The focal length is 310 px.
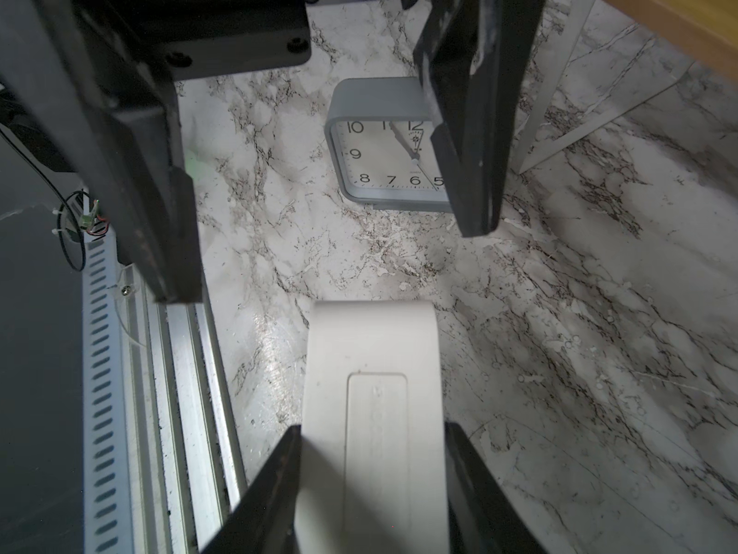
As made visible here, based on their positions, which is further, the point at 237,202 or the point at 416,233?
the point at 237,202

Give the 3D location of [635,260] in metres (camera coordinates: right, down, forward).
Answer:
(0.237, -0.014, 0.271)

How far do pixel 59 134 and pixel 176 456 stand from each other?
0.283m

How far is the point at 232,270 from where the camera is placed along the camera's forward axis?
326mm

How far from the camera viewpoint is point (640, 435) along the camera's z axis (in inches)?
8.94

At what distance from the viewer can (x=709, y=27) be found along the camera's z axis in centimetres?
14.4

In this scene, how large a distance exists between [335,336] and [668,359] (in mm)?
287

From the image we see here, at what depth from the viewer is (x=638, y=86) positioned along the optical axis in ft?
1.111

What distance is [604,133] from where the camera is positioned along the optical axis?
0.322 metres

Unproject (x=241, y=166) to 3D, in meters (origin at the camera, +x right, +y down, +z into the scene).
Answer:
(-0.156, -0.126, 0.377)

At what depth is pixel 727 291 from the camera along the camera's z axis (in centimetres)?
25.1

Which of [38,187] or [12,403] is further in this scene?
[38,187]

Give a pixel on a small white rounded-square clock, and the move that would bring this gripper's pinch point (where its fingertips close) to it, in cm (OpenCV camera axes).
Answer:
[371,166], offset (0.1, -14.6, 19.6)

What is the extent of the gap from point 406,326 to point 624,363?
0.246 metres

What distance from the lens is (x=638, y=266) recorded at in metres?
0.269

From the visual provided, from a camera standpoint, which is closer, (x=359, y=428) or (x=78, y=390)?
(x=359, y=428)

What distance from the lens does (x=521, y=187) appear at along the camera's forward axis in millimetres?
313

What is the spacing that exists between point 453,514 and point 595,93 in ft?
1.418
